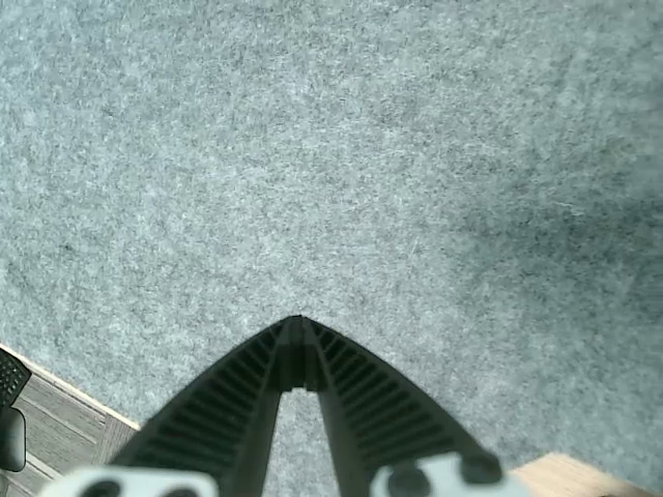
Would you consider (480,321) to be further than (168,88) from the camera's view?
No

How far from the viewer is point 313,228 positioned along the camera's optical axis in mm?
226

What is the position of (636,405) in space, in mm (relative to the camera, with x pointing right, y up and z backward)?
(122, -62, -187)

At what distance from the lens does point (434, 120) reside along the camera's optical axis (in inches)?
8.11

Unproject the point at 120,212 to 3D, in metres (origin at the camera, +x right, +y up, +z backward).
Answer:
(-0.116, 0.021, -0.260)

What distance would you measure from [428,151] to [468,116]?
0.02 meters

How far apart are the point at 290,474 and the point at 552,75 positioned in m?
0.22

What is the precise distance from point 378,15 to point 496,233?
11.1cm

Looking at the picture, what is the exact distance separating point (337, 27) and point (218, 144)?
0.266 feet

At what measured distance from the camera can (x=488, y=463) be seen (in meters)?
0.08

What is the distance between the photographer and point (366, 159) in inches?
8.52

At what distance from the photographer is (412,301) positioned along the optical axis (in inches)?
8.40

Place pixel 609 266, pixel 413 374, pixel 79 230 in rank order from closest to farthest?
pixel 609 266, pixel 413 374, pixel 79 230

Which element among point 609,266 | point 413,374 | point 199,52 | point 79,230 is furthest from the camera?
point 79,230

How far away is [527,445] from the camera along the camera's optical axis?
0.20 metres

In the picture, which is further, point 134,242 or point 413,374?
point 134,242

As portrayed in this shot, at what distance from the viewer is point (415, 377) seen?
21.5cm

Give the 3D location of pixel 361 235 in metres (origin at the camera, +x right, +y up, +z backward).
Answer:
(0.015, 0.007, -0.219)

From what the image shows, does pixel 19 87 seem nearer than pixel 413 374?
No

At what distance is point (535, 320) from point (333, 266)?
92 mm

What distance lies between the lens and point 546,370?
0.646ft

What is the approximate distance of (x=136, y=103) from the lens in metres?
0.25

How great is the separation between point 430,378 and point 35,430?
1.34 m
